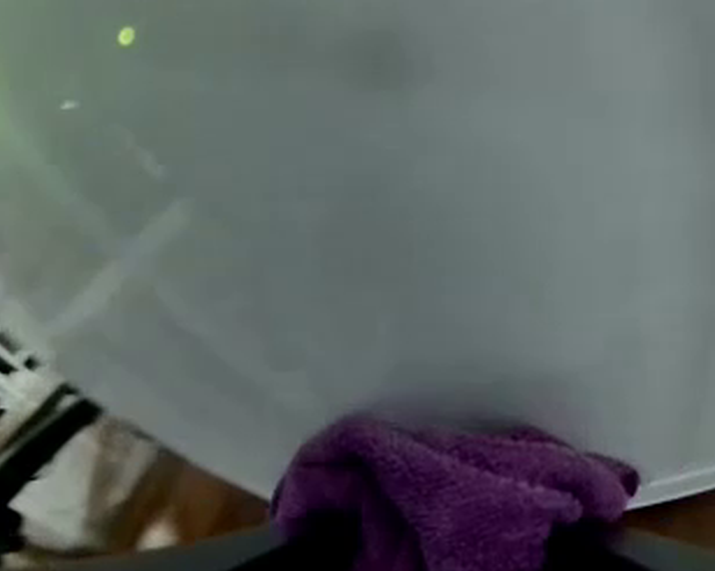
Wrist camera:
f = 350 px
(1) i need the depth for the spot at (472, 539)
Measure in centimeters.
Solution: 5.9
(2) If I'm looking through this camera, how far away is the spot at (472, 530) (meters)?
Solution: 0.060
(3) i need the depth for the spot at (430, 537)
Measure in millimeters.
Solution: 63
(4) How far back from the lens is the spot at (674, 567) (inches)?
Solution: 1.3
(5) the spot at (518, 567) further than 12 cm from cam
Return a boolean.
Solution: False
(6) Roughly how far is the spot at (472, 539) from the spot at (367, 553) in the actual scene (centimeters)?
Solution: 2.6
